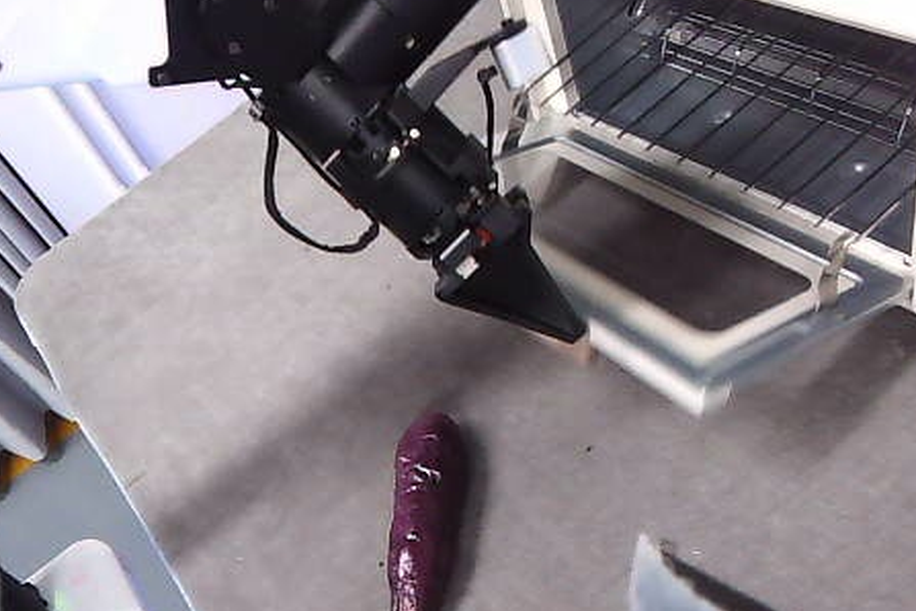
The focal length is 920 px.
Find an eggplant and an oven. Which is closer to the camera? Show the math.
Eggplant: at (419, 544), depth ≈ 52.7 cm
Oven: at (763, 107), depth ≈ 61.8 cm
Depths: 52.7 < 61.8
Answer: eggplant
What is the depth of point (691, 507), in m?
0.509
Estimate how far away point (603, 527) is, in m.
0.522
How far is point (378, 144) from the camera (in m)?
0.431
